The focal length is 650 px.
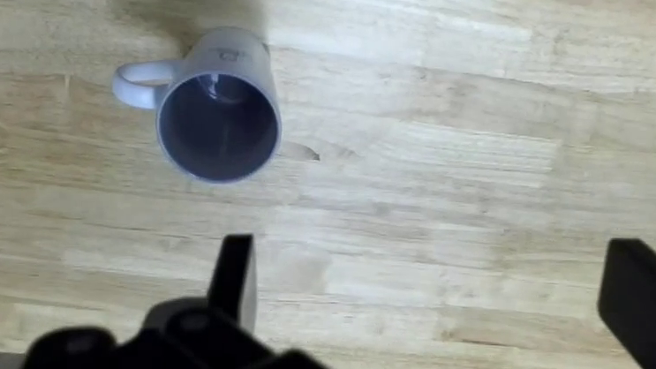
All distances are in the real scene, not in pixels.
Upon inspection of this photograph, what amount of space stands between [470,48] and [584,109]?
125 mm

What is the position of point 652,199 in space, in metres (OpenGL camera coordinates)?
(0.318, -0.015, -0.646)

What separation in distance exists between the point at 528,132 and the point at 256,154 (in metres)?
0.27

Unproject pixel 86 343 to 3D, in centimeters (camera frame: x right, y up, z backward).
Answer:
(-4.0, -2.6, -10.6)

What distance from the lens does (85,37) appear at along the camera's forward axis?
523mm

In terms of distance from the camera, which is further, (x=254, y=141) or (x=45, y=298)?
(x=45, y=298)

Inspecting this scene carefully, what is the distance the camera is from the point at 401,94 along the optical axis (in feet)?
1.87

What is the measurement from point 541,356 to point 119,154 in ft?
1.68

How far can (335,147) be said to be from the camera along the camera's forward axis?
591 mm

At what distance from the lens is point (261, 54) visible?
19.47 inches

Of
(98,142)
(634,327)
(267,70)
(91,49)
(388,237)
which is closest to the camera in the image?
(634,327)

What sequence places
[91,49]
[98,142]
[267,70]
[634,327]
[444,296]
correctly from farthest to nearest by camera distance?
[444,296] > [98,142] > [91,49] > [267,70] > [634,327]

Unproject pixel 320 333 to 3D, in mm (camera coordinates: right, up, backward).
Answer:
(-9, -162, -703)

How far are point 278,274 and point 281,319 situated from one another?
60 mm

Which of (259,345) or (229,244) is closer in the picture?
(259,345)

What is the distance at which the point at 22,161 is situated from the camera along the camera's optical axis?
0.57m

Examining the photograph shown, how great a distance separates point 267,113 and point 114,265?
25.0cm

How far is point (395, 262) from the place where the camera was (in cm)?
66.2

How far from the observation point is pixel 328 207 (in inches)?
24.54

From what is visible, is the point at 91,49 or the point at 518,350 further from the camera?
the point at 518,350

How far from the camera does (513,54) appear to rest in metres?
0.56

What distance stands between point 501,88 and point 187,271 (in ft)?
1.14

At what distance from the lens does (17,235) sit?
612 mm
